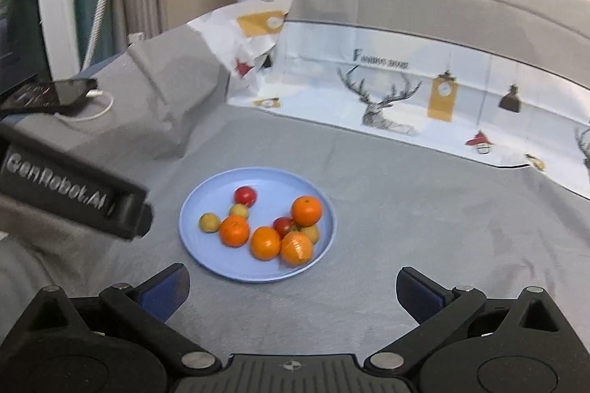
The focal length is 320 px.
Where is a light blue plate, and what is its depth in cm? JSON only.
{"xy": [206, 260], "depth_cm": 35.8}
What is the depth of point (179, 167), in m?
0.501
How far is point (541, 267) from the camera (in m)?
0.364
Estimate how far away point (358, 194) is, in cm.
48.1
